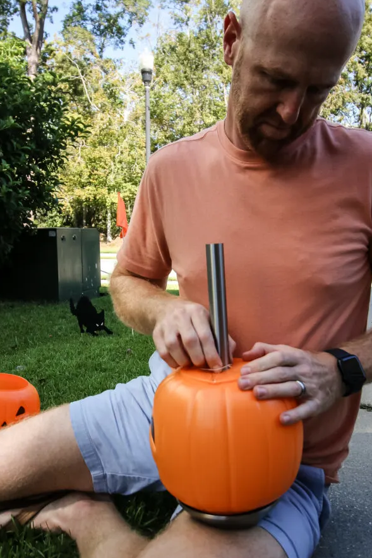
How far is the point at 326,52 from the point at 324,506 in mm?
1331

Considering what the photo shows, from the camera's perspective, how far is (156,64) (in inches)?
1204

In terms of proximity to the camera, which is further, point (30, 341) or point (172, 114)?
point (172, 114)

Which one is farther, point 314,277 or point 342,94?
point 342,94

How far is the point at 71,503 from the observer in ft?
5.95

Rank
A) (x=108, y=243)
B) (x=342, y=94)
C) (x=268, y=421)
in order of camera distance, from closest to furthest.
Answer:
1. (x=268, y=421)
2. (x=342, y=94)
3. (x=108, y=243)

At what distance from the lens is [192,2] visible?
29877mm

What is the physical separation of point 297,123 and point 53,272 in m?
6.97

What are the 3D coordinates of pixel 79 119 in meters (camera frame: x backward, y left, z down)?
(-8.25, 1.65, -2.46)

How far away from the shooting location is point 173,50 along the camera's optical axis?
98.9ft

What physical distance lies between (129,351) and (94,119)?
2386 cm

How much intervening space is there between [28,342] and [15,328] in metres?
0.73

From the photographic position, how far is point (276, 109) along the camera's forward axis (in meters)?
1.46

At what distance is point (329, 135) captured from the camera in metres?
1.64

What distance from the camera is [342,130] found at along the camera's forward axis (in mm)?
1652

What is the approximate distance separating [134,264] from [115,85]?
27.2 meters

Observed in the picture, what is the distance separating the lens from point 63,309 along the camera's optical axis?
24.1 ft

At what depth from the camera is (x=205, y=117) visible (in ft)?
94.9

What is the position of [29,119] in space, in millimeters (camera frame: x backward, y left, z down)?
(-7603, 2243, -2282)

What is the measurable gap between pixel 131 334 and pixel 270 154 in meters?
4.13

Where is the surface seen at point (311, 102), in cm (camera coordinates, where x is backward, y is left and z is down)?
(-145, -34, -48)

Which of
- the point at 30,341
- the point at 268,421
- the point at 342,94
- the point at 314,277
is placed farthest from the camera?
the point at 342,94
